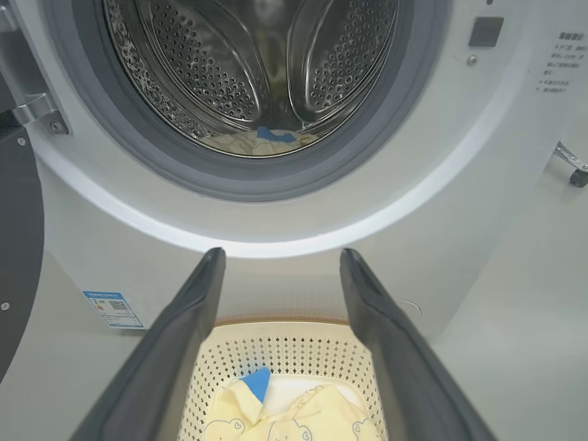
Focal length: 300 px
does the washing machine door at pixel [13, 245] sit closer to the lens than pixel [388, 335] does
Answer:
no
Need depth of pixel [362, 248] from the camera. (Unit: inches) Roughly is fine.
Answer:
about 15 in
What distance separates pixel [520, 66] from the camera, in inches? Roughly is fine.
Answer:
about 9 in
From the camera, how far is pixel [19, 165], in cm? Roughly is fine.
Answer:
about 25 cm
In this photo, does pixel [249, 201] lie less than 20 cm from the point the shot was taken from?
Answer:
no
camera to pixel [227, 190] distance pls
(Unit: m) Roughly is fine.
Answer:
about 0.35 m
